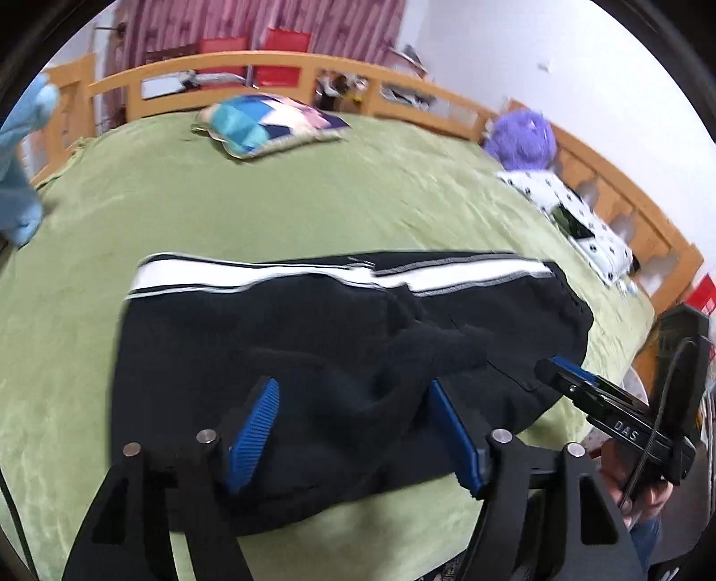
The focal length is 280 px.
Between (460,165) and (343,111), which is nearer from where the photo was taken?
(460,165)

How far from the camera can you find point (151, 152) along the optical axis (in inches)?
19.31

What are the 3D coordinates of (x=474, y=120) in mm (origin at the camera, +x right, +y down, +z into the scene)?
(655, -1022, 1117)

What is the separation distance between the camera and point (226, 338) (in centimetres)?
20.8

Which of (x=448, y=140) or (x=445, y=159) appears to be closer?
(x=445, y=159)

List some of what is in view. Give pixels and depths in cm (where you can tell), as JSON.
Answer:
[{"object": "patterned cushion", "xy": [268, 125], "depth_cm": 49.9}, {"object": "wooden-railed bed", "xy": [286, 67]}, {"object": "spotted white pillow", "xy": [608, 249]}, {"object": "purple plush toy", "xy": [521, 136], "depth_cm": 94.9}]

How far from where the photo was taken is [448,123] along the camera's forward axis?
108.5cm

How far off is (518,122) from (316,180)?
3.973ft

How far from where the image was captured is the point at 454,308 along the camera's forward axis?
0.328 metres

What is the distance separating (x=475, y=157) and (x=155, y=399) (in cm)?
137.3

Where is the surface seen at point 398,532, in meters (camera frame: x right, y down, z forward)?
(0.038, 0.185, 0.171)

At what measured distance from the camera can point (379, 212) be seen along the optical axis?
0.468 meters

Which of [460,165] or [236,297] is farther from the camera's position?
[460,165]

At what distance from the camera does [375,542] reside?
16.2cm

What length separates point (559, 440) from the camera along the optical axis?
0.249 m

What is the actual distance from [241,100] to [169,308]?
2.171 feet

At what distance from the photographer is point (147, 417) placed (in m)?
0.154

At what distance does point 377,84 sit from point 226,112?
68.6cm
